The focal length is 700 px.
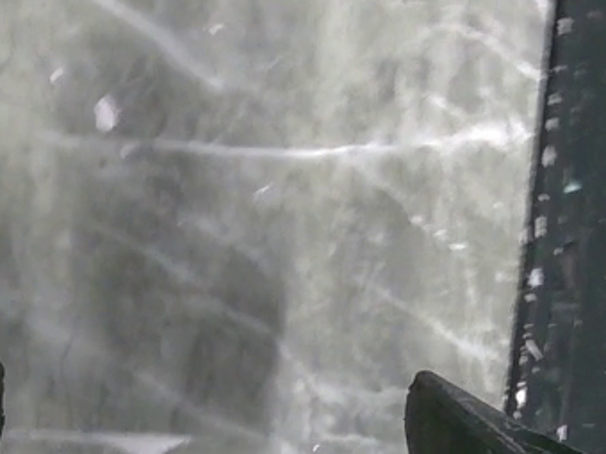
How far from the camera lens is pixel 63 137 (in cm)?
17.6

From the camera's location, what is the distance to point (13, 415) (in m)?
0.168

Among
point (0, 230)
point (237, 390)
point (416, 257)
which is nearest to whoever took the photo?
point (0, 230)

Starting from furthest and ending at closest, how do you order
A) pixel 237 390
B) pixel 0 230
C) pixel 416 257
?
pixel 416 257 → pixel 237 390 → pixel 0 230

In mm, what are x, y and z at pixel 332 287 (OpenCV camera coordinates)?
(8, 18, 204)

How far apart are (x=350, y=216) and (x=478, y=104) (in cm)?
5.6

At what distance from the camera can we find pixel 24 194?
0.564ft

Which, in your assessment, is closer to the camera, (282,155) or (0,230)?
(0,230)

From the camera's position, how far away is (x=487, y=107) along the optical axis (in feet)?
0.742

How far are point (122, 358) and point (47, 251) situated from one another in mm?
34

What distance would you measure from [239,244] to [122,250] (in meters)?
0.033

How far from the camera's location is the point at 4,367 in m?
0.168

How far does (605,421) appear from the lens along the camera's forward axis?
0.239 meters

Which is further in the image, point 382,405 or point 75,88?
point 382,405

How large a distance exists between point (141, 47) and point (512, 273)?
0.434 ft

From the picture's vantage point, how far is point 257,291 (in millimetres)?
195

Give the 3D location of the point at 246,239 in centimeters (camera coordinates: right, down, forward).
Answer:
(-1.6, 0.4, 19.4)

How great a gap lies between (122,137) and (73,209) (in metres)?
0.023

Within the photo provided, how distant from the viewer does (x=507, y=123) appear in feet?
0.751

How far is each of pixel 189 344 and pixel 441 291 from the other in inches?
3.15

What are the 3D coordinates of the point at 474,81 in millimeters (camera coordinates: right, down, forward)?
(52, -44, 225)

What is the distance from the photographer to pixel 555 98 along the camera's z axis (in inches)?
9.27
